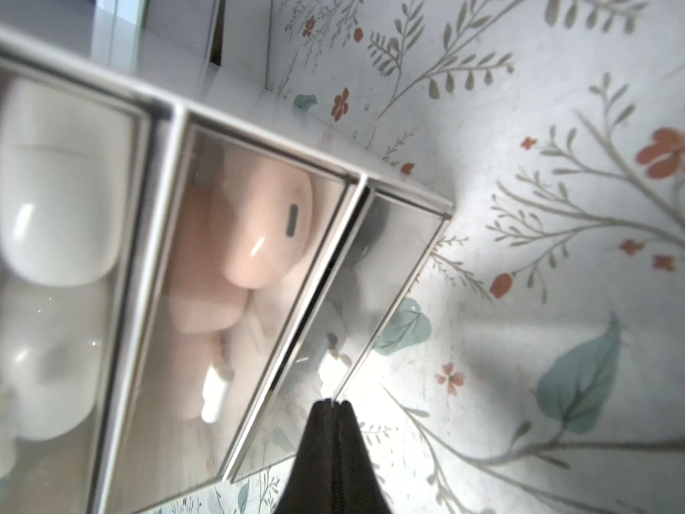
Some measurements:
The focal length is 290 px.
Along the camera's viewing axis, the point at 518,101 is 4 in out.
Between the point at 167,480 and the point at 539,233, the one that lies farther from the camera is the point at 167,480.
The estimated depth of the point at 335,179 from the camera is 3 in.
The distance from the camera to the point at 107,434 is 3 in.
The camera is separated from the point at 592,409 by 3 in.
